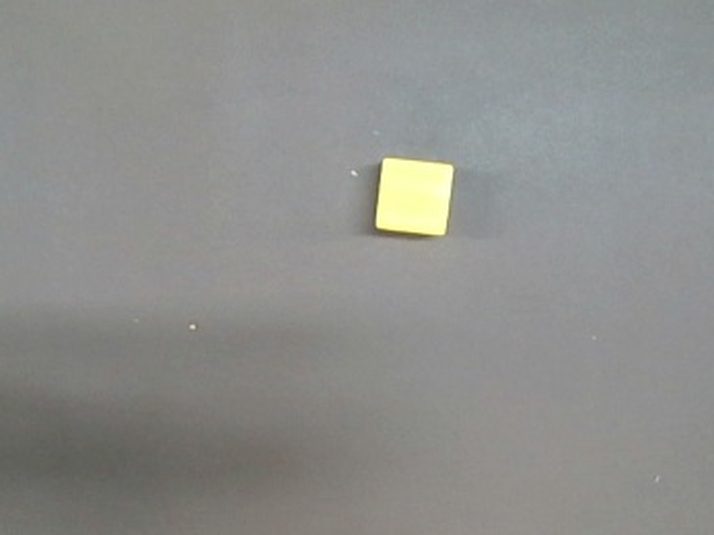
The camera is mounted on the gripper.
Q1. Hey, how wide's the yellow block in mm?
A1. 49 millimetres

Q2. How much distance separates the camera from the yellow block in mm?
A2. 557 millimetres

